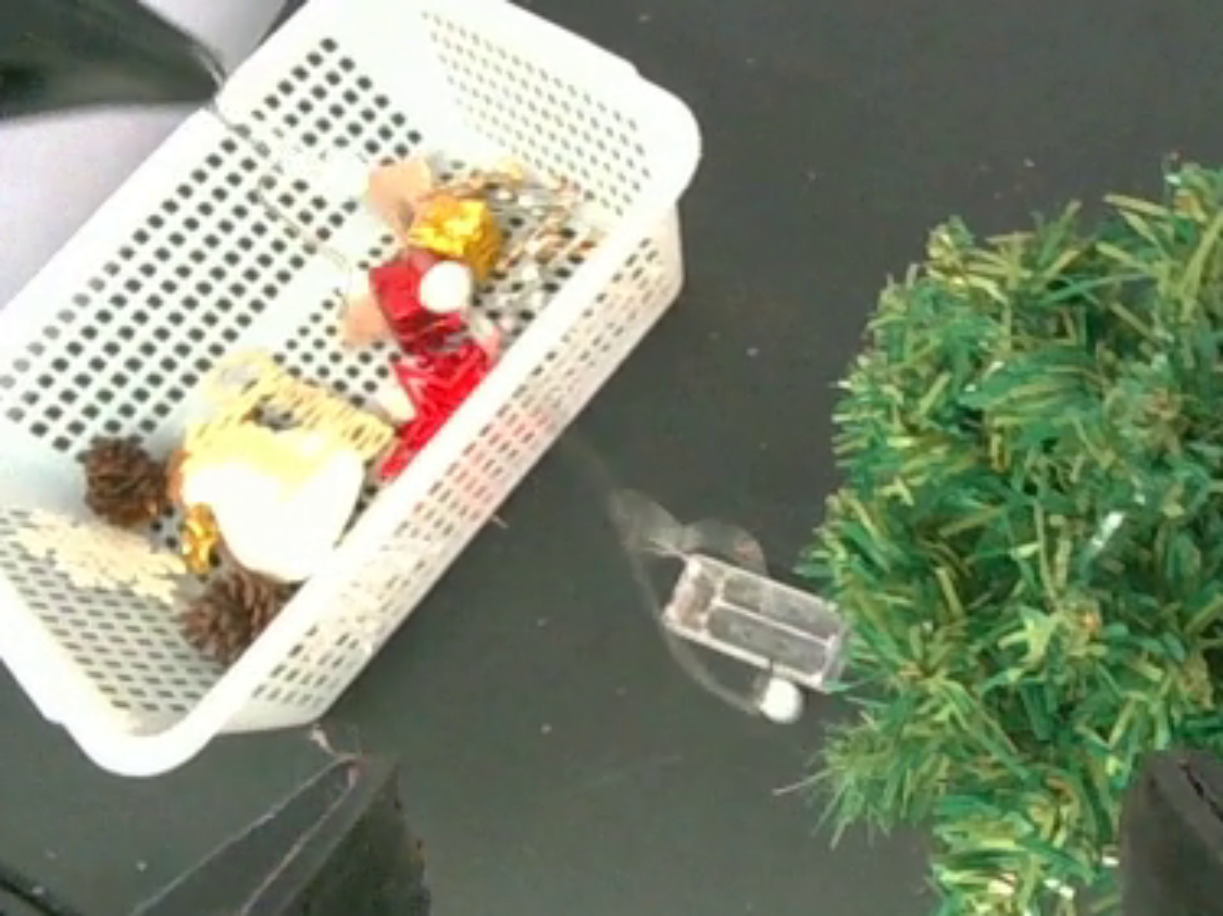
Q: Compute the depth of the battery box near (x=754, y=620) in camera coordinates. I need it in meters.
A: 0.530 m.
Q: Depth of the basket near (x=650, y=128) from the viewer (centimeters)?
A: 55.0 cm.
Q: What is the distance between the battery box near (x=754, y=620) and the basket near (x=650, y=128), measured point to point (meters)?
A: 0.213 m.
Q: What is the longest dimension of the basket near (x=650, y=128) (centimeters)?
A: 35.4 cm.
